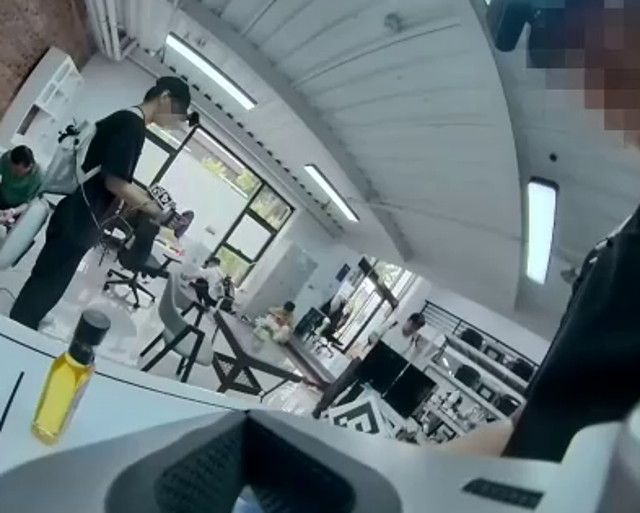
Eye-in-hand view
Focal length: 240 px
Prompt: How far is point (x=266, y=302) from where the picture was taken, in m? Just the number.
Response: 4.52

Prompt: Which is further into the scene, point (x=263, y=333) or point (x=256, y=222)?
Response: point (x=256, y=222)

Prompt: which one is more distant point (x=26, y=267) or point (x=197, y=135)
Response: point (x=197, y=135)

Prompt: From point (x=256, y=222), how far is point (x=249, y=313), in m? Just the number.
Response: 1.71

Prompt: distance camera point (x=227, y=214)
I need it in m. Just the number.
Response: 4.16

